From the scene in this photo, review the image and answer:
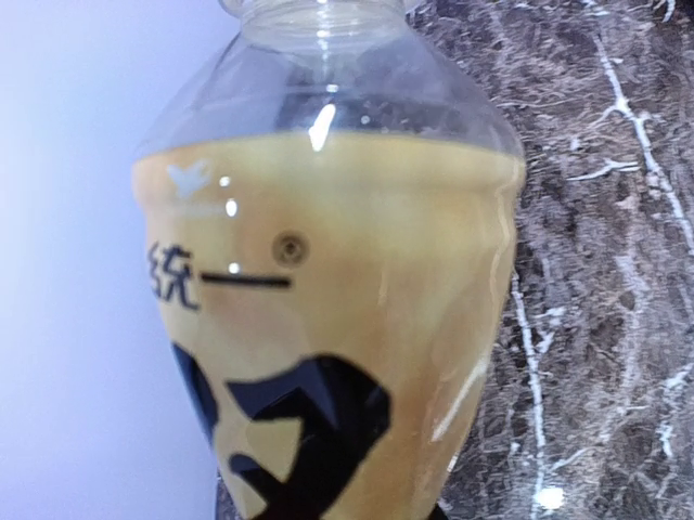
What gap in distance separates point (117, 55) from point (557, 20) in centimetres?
67.8

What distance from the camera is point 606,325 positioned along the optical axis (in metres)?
0.25

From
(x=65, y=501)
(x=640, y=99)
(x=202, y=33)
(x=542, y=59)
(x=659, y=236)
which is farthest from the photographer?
(x=202, y=33)

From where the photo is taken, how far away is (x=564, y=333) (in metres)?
0.27

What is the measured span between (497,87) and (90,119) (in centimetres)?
59.7

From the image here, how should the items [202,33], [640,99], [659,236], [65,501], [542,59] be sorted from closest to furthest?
[659,236] < [640,99] < [542,59] < [65,501] < [202,33]

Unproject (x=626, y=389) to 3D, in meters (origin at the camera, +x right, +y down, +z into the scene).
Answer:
(0.230, 0.103, 0.223)

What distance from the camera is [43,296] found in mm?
428

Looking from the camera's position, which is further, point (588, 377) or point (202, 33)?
point (202, 33)

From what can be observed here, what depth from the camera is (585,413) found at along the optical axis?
0.794 feet

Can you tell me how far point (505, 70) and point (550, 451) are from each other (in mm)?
400

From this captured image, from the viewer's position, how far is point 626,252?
24.8 cm

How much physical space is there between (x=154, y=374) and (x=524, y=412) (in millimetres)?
540

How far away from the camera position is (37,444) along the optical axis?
15.25 inches

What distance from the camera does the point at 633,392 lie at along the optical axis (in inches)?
8.57

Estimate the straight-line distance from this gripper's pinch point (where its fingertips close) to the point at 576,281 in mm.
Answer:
276

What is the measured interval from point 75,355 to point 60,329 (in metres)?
0.05

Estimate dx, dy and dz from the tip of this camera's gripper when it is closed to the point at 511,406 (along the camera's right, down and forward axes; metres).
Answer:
(0.152, 0.076, 0.197)

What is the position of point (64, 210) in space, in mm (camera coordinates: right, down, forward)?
(-415, -77, 456)

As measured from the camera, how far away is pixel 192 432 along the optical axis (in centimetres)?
58.1

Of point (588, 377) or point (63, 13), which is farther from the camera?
point (63, 13)

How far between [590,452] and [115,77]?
805 millimetres

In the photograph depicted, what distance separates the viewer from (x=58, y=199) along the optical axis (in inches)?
17.63

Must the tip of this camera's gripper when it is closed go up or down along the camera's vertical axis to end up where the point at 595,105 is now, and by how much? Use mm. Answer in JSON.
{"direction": "up", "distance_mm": 208}

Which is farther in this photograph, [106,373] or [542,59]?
[106,373]

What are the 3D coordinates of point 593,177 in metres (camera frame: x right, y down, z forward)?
(0.234, -0.077, 0.280)

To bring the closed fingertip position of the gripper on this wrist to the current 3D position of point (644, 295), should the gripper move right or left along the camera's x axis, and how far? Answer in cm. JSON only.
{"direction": "right", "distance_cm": 24.6}
